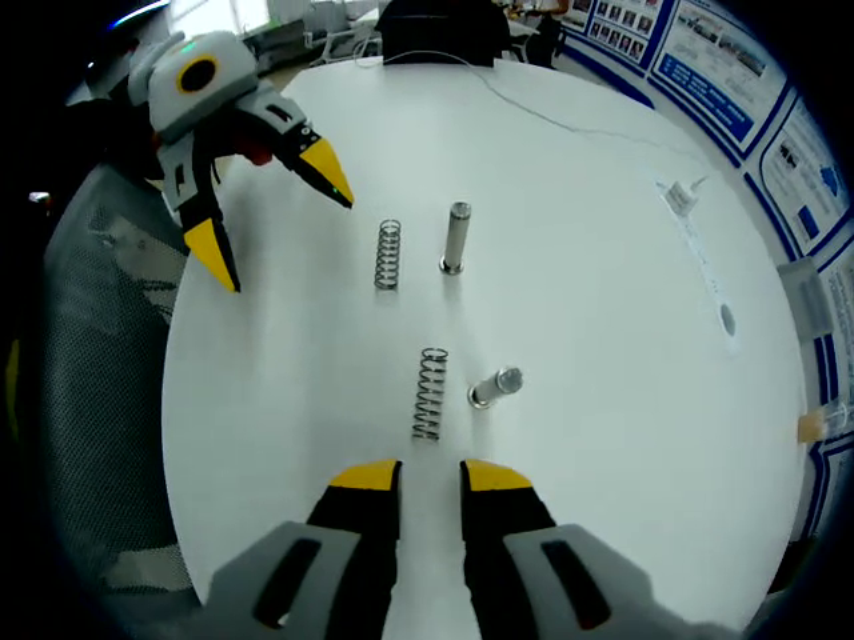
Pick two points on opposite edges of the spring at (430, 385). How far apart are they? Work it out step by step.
Actual size ≈ 5.5 cm
Edges: (424, 438), (435, 348)
Apparent size = √((435 − 424)² + (438 − 348)²) = 91 px
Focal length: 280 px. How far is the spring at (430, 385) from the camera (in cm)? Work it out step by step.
Depth = focal length × actual size / apparent size = 280 × 5.5 / 91 = 16.9 cm
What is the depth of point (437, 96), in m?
0.300
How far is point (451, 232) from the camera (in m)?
0.154
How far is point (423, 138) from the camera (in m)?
0.253
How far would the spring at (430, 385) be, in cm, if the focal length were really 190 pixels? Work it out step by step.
Depth = focal length × actual size / apparent size = 190 × 5.5 / 91 = 11.5 cm
